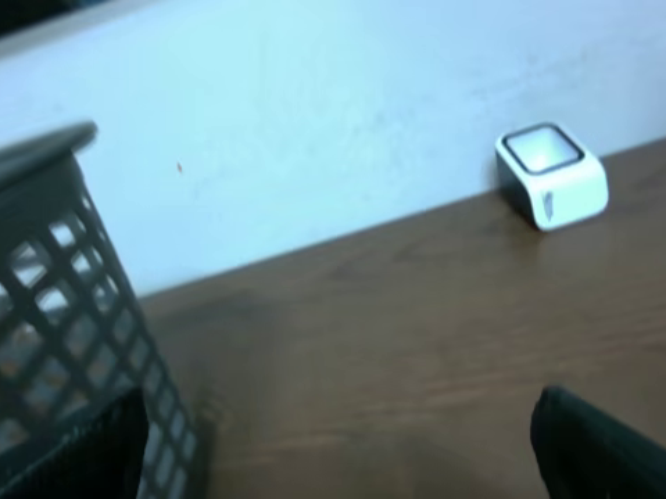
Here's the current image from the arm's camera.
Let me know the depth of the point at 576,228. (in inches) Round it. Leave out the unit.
20
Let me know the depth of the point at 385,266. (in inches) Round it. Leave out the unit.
22
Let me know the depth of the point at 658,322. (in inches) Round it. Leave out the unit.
14
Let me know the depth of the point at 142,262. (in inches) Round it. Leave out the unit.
27
